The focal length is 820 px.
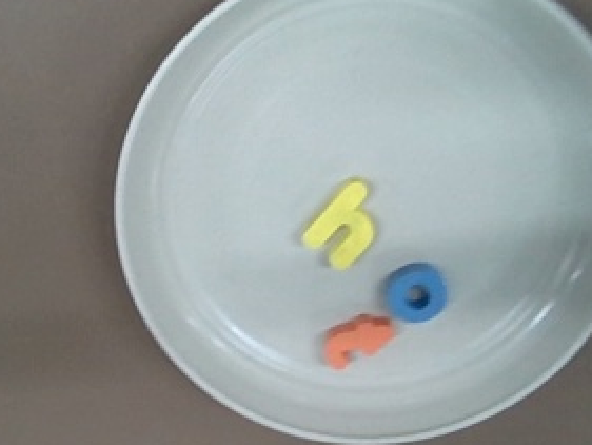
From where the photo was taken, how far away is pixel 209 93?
308 mm

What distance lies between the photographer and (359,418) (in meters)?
0.350

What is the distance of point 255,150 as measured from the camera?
0.321 m

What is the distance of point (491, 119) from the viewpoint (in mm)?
319

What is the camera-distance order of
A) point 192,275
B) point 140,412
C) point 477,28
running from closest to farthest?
point 477,28, point 192,275, point 140,412

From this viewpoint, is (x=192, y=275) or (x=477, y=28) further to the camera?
(x=192, y=275)

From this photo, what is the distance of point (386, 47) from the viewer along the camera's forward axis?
30.8cm

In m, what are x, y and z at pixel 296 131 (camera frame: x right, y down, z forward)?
(-0.001, -0.035, 0.319)

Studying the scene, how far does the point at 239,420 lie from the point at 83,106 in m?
0.157

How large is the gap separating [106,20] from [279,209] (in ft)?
0.325

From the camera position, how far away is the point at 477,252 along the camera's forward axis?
0.338 m

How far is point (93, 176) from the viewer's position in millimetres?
331

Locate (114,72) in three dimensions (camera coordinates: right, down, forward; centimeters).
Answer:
(-7.1, -5.8, 31.7)

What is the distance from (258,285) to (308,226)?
0.109 ft

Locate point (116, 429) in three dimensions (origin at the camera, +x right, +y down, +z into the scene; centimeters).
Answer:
(-8.4, 9.7, 37.3)

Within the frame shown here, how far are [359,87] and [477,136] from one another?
5.0 cm

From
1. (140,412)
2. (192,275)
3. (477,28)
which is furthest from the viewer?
(140,412)

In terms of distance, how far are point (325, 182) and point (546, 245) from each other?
0.304ft

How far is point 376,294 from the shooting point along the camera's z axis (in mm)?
344

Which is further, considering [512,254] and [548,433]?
[548,433]

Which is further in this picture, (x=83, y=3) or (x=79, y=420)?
(x=79, y=420)

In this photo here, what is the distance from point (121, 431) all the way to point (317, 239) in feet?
0.442

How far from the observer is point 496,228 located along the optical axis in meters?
0.334
